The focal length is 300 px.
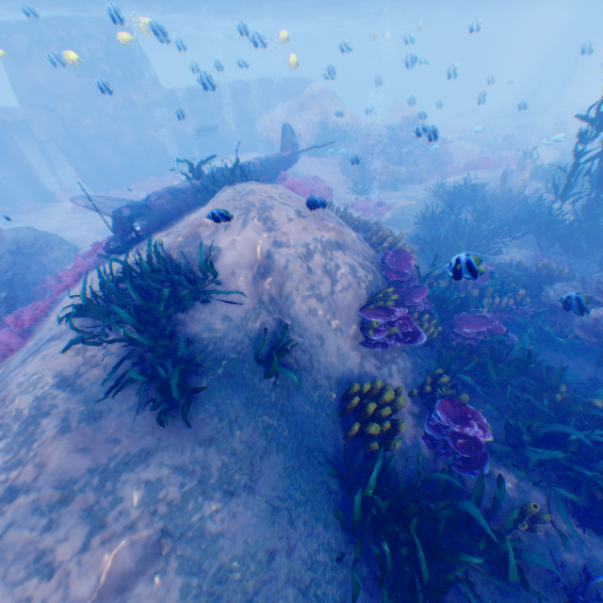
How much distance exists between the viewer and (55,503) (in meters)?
3.82

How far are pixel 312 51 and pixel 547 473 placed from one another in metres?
92.8

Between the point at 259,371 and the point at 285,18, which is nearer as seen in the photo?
the point at 259,371

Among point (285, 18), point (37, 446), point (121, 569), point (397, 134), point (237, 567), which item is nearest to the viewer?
point (121, 569)

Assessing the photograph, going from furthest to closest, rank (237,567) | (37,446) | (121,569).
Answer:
1. (37,446)
2. (237,567)
3. (121,569)

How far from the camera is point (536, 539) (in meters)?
4.51

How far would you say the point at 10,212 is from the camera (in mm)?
20812

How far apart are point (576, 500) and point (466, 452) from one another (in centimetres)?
147

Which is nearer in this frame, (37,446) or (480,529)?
(37,446)

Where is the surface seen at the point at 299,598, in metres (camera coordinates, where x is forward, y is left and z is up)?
(3.86, 0.03, -3.81)

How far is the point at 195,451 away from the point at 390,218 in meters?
13.7

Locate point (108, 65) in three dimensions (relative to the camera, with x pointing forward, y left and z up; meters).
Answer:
(23.64, 15.11, 18.51)

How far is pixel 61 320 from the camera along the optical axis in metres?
5.73

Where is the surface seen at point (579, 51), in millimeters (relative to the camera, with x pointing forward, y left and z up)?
(12602, -11637, 10455)

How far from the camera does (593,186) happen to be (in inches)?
382

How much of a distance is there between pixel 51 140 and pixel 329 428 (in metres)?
28.6

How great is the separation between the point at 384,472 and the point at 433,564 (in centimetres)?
128

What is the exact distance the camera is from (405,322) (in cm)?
620

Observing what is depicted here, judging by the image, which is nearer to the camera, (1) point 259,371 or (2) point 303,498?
(2) point 303,498

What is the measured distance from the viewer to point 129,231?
8.23 meters

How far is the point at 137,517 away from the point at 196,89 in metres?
31.0

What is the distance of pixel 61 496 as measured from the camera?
12.8 feet

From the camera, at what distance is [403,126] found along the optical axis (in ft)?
73.9
